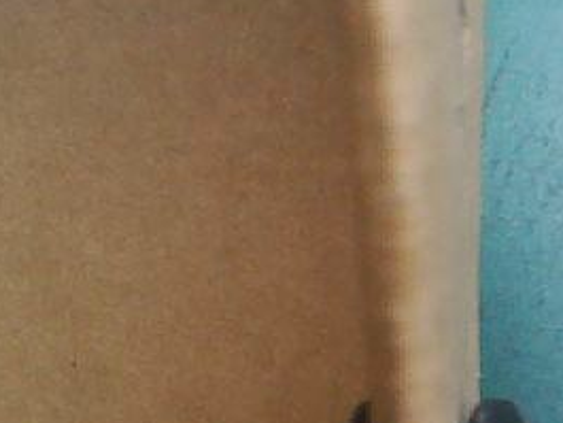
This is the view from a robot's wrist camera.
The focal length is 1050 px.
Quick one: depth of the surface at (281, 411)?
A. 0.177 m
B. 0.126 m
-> A
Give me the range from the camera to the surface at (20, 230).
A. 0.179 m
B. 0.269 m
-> A
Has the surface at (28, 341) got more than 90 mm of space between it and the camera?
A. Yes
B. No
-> A
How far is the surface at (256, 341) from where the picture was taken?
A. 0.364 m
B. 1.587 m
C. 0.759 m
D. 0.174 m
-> D
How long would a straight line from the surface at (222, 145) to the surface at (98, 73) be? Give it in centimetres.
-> 2.2 cm
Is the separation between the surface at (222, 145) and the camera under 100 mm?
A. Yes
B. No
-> B
